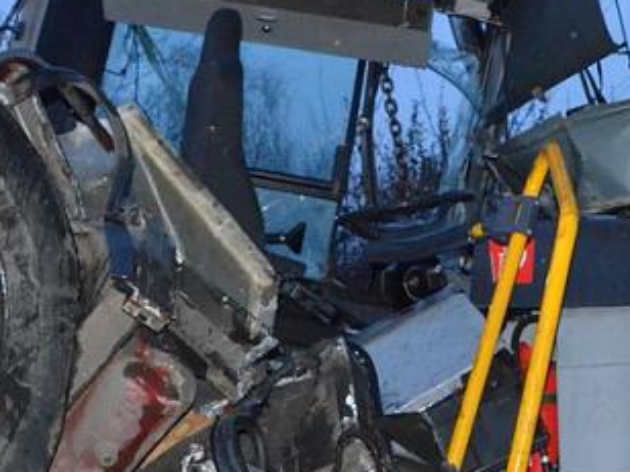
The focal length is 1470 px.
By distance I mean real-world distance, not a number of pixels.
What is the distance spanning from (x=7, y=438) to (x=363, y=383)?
38.2 inches

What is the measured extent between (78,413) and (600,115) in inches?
72.6

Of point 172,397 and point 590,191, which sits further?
point 590,191

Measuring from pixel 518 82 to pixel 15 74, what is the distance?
3.03 meters

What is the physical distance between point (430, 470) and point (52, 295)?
1135mm

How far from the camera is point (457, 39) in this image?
6.28m

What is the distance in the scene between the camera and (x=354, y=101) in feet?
20.7

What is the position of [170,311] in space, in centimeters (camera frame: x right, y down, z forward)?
(-27, 14, 286)

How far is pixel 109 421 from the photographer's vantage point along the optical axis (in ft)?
9.35

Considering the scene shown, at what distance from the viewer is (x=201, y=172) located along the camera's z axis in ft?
13.4

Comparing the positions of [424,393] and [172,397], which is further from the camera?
[424,393]

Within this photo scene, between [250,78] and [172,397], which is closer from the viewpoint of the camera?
[172,397]

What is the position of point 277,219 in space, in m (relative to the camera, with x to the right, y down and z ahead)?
(-0.16, -0.07, 6.35)

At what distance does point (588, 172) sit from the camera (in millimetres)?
4071

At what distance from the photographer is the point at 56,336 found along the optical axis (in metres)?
2.59

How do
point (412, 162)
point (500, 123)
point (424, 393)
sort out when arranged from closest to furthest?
point (424, 393)
point (500, 123)
point (412, 162)

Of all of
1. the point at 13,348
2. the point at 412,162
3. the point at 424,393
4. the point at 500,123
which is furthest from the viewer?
the point at 412,162

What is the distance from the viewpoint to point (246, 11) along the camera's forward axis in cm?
592

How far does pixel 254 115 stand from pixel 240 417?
11.1ft

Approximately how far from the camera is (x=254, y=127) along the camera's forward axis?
250 inches

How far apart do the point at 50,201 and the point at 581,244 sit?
1763 millimetres

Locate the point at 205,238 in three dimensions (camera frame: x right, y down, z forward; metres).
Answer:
(-0.22, 0.00, 3.08)

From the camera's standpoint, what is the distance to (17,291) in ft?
8.39
